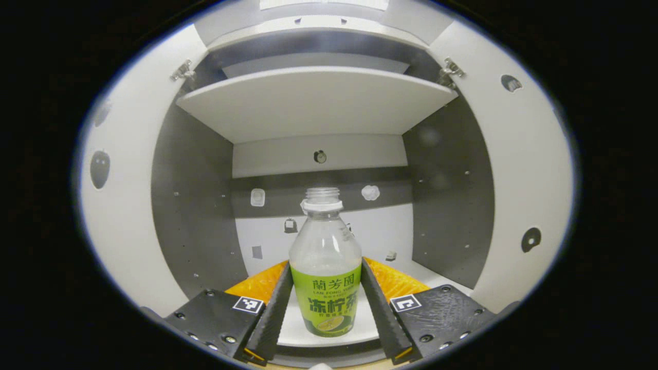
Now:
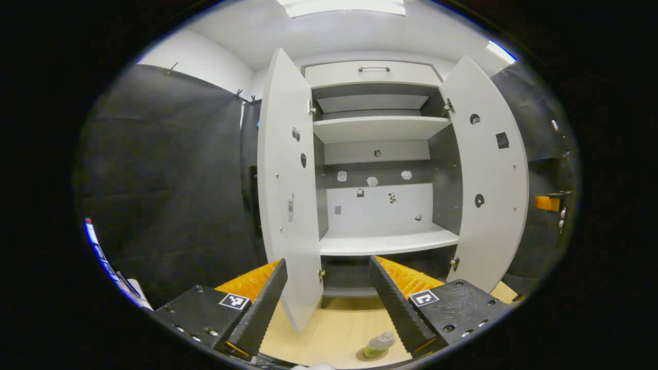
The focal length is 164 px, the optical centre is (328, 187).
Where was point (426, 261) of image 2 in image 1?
hidden
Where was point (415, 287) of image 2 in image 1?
on the gripper
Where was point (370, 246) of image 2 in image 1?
hidden
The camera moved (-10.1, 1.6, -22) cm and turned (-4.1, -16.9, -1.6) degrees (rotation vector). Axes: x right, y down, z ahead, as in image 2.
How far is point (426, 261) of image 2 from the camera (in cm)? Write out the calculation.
Match in image 1: hidden, so can't triangulate
Depth ≈ 56.2 cm
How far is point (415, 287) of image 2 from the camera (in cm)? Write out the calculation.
Match in image 1: it moves with the camera, so can't triangulate
Depth ≈ 8.3 cm
